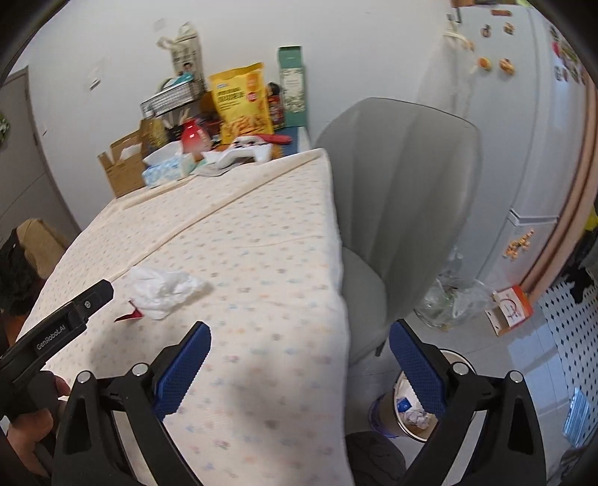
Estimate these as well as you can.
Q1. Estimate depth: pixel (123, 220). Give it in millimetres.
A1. Roughly 439 millimetres.

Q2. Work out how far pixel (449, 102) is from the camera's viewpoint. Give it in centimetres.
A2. Roughly 70.2 centimetres.

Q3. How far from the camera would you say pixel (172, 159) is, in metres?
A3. Roughly 0.522 metres.

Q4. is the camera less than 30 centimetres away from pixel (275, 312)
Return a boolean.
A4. True

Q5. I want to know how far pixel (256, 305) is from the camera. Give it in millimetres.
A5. Roughly 248 millimetres.

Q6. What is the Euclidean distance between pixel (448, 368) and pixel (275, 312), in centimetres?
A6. Roughly 19.3 centimetres.

